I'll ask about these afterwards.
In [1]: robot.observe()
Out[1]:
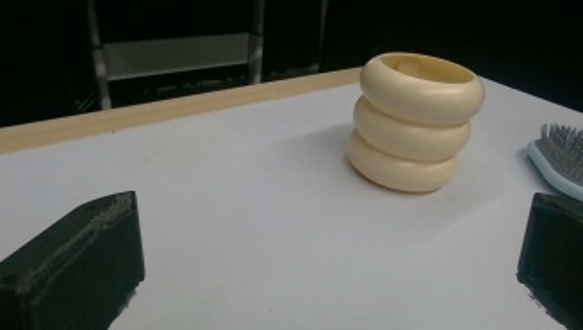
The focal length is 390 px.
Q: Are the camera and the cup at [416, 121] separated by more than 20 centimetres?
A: yep
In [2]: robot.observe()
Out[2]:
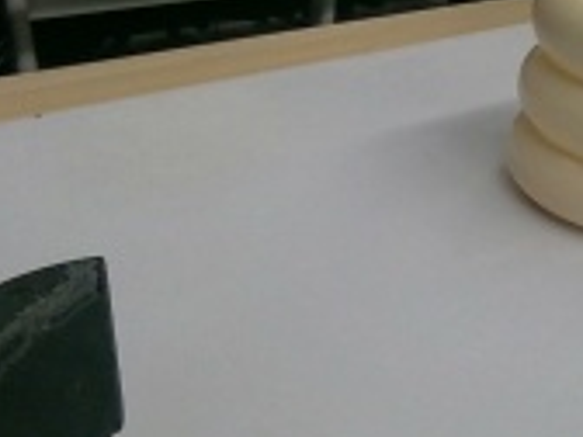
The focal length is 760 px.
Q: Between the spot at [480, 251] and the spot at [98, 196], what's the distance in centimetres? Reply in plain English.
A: Best guess: 16.2 centimetres.
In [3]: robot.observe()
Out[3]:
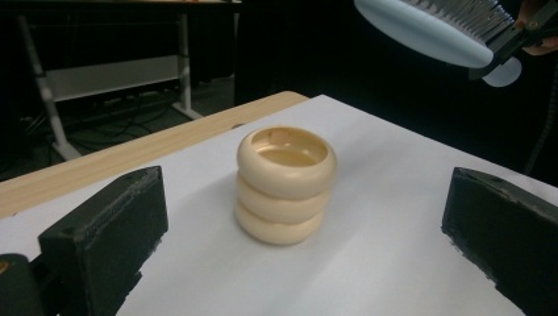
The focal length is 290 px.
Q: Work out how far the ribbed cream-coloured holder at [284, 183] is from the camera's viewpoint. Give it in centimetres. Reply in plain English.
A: It's 25.6 centimetres away.
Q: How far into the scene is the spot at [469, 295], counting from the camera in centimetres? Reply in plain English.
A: Depth: 28.9 centimetres.
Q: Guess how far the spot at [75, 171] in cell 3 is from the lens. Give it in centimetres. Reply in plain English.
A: I'd say 38.5 centimetres.
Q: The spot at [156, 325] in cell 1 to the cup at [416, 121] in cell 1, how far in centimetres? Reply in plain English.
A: I get 22.9 centimetres.
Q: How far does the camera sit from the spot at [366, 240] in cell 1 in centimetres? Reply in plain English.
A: I'd estimate 28.4 centimetres.
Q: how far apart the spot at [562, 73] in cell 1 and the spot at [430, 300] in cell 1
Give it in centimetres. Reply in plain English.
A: Around 80.8 centimetres, point to point.
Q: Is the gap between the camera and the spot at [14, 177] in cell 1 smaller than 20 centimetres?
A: nope
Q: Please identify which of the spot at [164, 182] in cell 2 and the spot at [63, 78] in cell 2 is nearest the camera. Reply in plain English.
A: Should be the spot at [164, 182] in cell 2.
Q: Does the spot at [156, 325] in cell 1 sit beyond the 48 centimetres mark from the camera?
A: nope
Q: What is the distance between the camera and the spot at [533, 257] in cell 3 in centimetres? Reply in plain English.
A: The spot at [533, 257] in cell 3 sits about 6.5 centimetres away.
